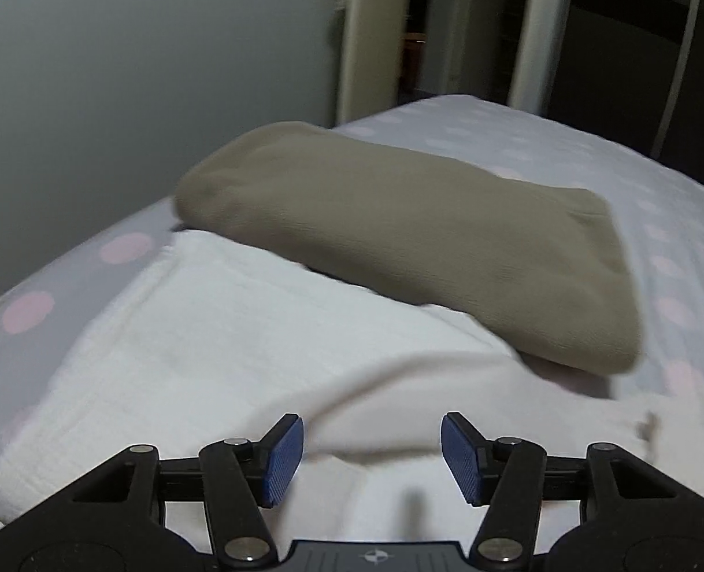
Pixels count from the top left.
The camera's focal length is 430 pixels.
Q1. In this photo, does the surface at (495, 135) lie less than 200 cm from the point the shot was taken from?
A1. Yes.

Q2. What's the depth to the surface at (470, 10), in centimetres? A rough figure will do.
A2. Close to 286 cm.

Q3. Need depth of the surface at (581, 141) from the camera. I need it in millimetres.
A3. The surface at (581, 141) sits about 1137 mm away.

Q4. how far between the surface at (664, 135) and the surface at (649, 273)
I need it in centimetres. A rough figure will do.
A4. Straight line: 188 cm.

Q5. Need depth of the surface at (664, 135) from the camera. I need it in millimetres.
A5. 1744 mm, roughly.

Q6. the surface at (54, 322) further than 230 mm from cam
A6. Yes.

